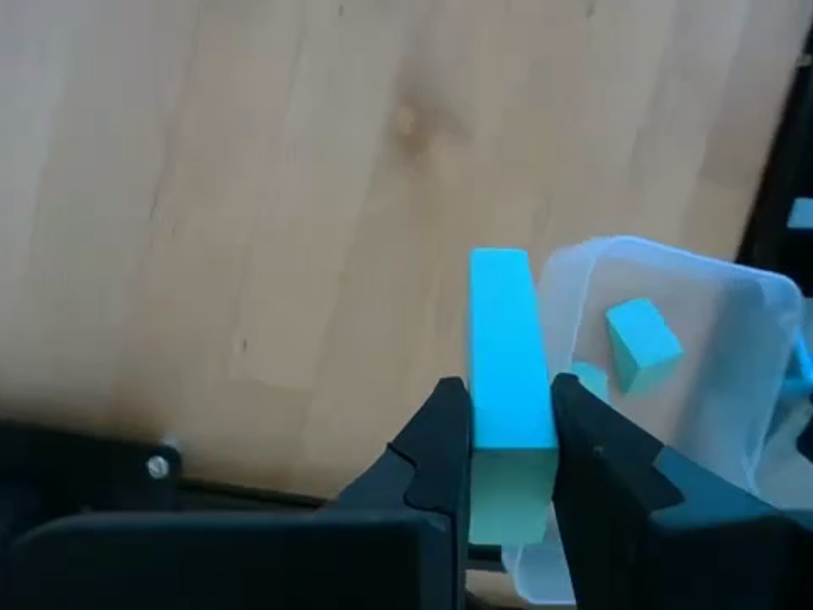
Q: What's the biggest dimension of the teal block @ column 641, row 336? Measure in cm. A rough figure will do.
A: Looks like 5 cm.
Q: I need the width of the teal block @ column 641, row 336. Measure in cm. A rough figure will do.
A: Close to 4 cm.
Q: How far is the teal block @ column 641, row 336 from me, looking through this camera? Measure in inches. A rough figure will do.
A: Roughly 13 in.
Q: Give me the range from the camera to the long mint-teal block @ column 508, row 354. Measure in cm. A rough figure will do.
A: It's roughly 10 cm from the lens.
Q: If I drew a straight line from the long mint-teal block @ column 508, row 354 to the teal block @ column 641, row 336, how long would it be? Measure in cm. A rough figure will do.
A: About 24 cm.
